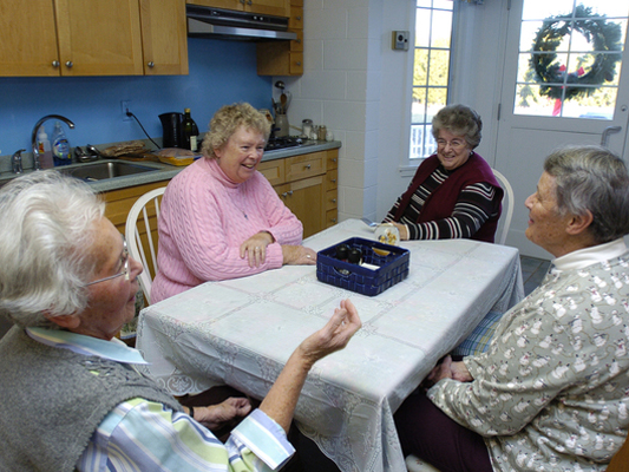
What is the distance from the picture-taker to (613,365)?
99cm

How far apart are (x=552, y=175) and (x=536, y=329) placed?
375 mm

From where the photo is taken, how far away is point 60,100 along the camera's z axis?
2864 mm

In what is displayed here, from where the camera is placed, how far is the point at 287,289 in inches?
62.0

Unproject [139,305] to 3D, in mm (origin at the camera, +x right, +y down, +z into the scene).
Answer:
(-887, 351, 2571)

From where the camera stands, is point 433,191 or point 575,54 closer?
point 433,191

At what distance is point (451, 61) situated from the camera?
3988 millimetres

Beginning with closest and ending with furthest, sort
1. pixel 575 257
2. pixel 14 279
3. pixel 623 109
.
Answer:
1. pixel 14 279
2. pixel 575 257
3. pixel 623 109

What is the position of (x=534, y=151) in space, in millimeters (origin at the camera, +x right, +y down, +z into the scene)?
(1727, -664, 3882)

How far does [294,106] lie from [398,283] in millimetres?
2742

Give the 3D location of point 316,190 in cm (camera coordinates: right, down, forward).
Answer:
(2, -34, 377)

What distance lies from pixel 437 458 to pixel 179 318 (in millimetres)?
772

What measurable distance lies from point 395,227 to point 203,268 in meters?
0.82

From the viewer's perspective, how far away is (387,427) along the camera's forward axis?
1.06m

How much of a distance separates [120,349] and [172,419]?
0.57 ft

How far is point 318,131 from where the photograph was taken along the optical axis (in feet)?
12.7

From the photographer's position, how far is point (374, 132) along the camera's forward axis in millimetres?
3744

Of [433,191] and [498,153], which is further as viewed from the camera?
[498,153]

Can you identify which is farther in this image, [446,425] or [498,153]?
[498,153]

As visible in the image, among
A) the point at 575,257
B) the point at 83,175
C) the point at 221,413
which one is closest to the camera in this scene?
the point at 575,257

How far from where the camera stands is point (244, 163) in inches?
74.0

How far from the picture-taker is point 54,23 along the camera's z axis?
2423 mm

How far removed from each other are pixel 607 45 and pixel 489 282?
2761 millimetres
